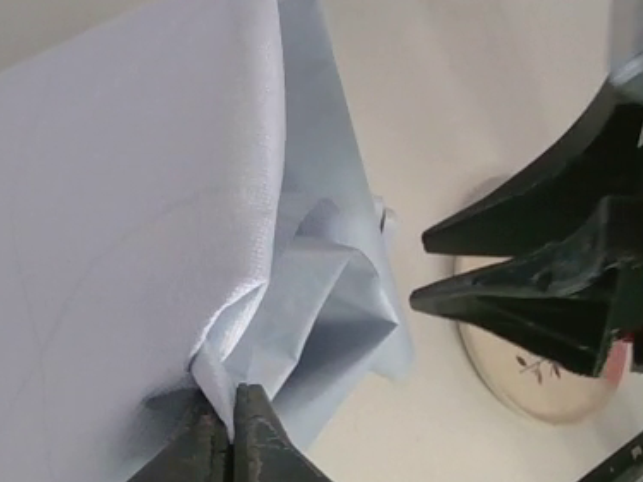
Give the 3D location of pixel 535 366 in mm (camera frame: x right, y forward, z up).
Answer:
(175, 624, -105)

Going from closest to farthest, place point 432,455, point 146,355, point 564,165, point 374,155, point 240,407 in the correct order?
point 240,407, point 146,355, point 564,165, point 432,455, point 374,155

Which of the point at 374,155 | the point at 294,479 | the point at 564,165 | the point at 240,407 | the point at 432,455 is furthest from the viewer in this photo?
the point at 374,155

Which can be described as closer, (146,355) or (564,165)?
(146,355)

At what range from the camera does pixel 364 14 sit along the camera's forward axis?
621mm

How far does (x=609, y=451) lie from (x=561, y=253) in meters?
0.48

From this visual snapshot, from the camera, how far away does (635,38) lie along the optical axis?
0.632ft

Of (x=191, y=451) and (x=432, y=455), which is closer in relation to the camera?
(x=191, y=451)

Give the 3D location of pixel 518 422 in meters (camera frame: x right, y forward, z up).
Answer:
(0.158, 0.607, -0.149)

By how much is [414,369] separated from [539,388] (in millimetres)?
131

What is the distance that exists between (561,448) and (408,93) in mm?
322

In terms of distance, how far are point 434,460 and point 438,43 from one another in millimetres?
352

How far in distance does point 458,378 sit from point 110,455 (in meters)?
0.46

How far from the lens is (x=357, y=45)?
0.61m

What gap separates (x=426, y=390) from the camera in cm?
55.7

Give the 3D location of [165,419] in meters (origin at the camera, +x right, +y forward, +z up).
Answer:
(-0.031, 0.143, -0.036)

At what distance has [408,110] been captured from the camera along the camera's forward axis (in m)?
0.62

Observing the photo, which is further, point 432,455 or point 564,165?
point 432,455

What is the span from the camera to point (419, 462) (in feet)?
1.76

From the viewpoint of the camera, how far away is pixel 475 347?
23.22 inches

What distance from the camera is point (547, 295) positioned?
26.3cm

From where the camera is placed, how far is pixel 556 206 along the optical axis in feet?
0.95

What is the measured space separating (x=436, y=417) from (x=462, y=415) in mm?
27
